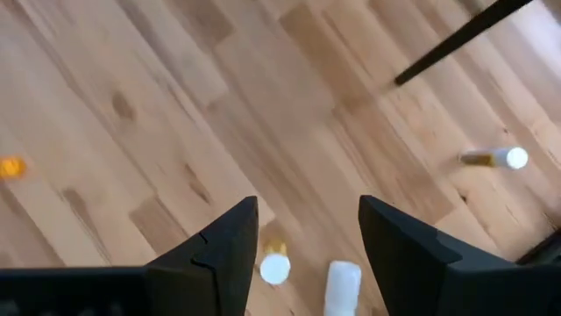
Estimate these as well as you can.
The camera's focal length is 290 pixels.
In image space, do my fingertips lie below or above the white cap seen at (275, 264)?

above

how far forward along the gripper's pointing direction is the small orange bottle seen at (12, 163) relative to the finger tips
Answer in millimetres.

192mm

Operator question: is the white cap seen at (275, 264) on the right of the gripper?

no

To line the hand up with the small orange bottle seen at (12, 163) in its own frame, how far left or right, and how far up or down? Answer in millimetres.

left: 312mm, down: 60mm

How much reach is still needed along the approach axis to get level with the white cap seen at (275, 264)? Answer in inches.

4.1in

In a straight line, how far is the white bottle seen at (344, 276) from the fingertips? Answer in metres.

0.215m

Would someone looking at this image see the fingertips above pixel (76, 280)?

yes

